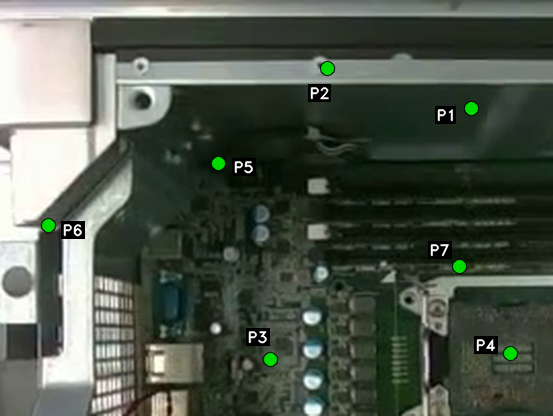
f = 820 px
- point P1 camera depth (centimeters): 28
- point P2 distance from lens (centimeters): 24
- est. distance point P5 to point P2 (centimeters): 16
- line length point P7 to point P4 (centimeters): 5
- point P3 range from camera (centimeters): 37
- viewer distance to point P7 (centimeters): 37
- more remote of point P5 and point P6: point P5
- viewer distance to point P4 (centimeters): 36
